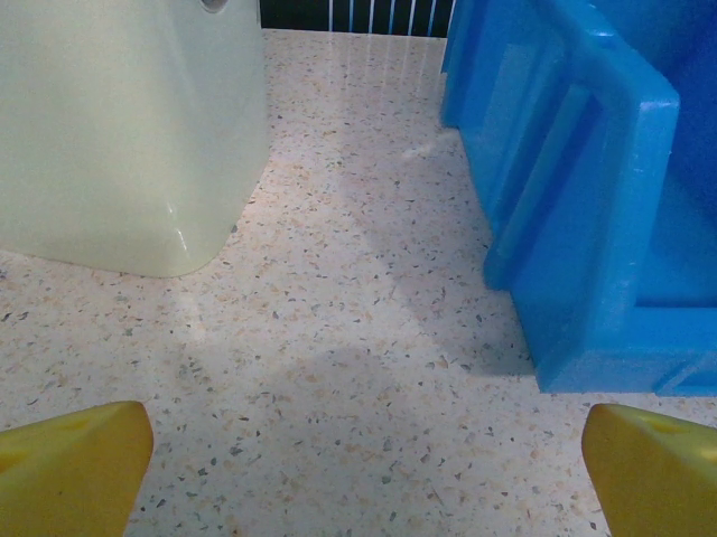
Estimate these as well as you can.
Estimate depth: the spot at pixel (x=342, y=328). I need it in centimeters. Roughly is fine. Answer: about 19 centimeters
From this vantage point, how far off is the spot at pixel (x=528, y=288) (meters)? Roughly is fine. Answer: about 0.18 meters
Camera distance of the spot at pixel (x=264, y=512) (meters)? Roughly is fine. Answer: about 0.14 meters
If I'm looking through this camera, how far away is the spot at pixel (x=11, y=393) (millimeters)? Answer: about 159 millimeters
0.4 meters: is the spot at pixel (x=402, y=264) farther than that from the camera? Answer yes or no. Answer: no
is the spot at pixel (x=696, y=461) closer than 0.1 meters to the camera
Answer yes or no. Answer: yes
